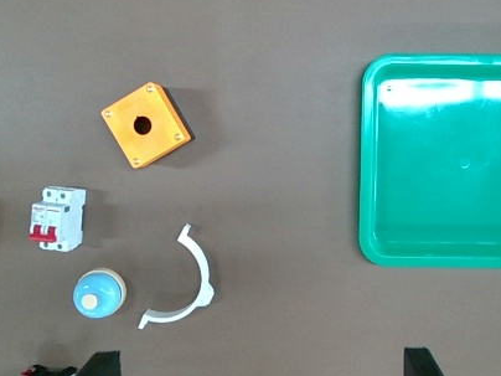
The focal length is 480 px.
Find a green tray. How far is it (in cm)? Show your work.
Position in the image: (496, 155)
Edges: (495, 266), (498, 55)
Size in the image = √((498 − 495)² + (266 − 55)²) = 211 px
Actual size ≈ 26.2 cm
Distance from the camera = focal length × actual size / size in the image = 480 × 26.2 / 211 = 59.6 cm
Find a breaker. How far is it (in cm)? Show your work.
Position in the image: (56, 223)
Edges: (55, 249), (59, 186)
Size in the image = √((59 − 55)² + (249 − 186)²) = 63 px
Actual size ≈ 7.8 cm
Distance from the camera = focal length × actual size / size in the image = 480 × 7.8 / 63 = 59.4 cm
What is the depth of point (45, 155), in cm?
63.0
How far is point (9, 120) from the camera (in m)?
0.63
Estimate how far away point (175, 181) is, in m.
0.63
